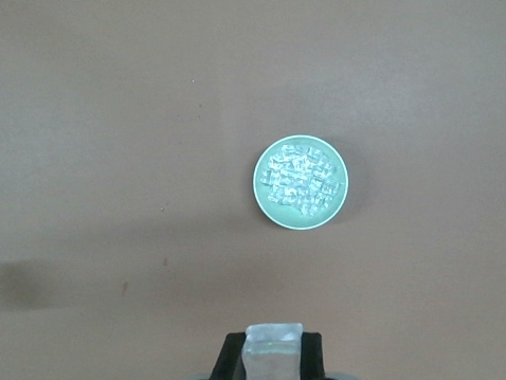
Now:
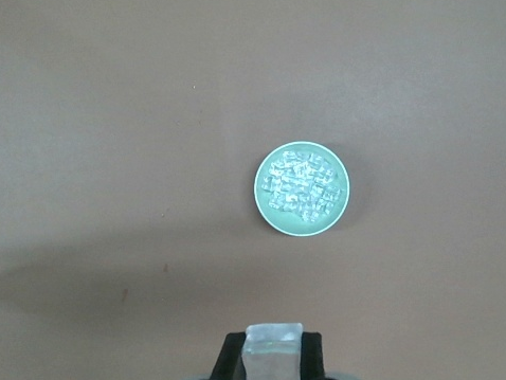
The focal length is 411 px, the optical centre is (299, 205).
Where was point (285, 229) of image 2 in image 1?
[284, 222]
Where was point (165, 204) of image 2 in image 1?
[165, 198]
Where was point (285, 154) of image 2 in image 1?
[284, 147]
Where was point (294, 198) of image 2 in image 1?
[293, 192]
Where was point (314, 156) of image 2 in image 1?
[313, 149]
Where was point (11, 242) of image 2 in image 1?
[11, 236]
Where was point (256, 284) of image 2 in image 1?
[255, 277]
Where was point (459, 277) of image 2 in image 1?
[457, 270]
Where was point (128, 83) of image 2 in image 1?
[127, 77]
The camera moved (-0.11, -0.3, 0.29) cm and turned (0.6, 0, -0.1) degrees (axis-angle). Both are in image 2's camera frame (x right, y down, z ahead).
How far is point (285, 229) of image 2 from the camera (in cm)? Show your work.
Same point in image 1: (284, 222)
Lens distortion: small
With the camera's turn undone = (284, 222) rotated by (-0.6, 0, 0.1) degrees = (284, 226)
Disparity in y = 226 - 229 = -3 px, too small to triangulate
Estimated depth ~ 59.1 cm
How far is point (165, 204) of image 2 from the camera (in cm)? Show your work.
Same point in image 1: (165, 198)
Lens distortion: small
With the camera's turn undone = (165, 198) rotated by (-0.6, 0, 0.1) degrees = (165, 202)
Disparity in y = 202 - 204 = -2 px, too small to triangulate
Estimated depth ~ 63.2 cm
